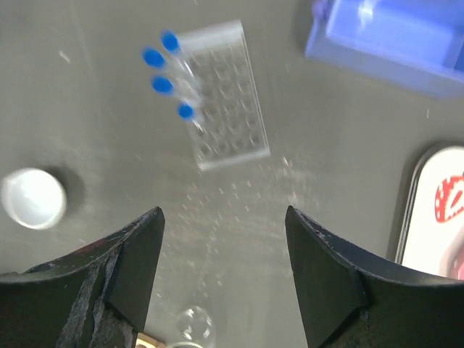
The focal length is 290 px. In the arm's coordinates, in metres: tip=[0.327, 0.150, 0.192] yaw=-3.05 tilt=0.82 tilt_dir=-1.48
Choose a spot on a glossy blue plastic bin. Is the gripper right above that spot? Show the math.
Glossy blue plastic bin: pixel (407, 43)
Where the gripper would land: (227, 185)
Offset right in the image ≈ 0.198 m
Offset up in the image ≈ 0.160 m
Image right, in the arm's axes = (cos(yaw), sin(yaw)) = (cos(-3.05), sin(-3.05)) = (-0.996, -0.091)
Image up, in the arm's axes = (-sin(yaw), cos(yaw)) = (0.091, -0.996)
Move = offset right × image right + offset up × image up = 0.198 × (-0.996, -0.091) + 0.160 × (0.091, -0.996) = (-0.183, -0.177) m
New position = tip + move = (0.327, 0.150) + (-0.183, -0.177) = (0.144, -0.027) m
Distance to move = √((-0.183)² + (-0.177)²) = 0.255 m
Lined up (within 0.02 m)? 0.255 ≥ 0.02, so no
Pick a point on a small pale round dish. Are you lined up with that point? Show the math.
Small pale round dish: pixel (32, 195)
Where the gripper would land: (227, 185)
Offset right in the image ≈ -0.217 m
Offset up in the image ≈ -0.011 m
Image right, in the arm's axes = (cos(yaw), sin(yaw)) = (cos(-3.05), sin(-3.05)) = (-0.996, -0.091)
Image up, in the arm's axes = (-sin(yaw), cos(yaw)) = (0.091, -0.996)
Move = offset right × image right + offset up × image up = -0.217 × (-0.996, -0.091) + (-0.011) × (0.091, -0.996) = (0.215, 0.031) m
New position = tip + move = (0.327, 0.150) + (0.215, 0.031) = (0.542, 0.181) m
Distance to move = √(0.215² + 0.031²) = 0.217 m
Lined up (within 0.02 m)? 0.217 ≥ 0.02, so no
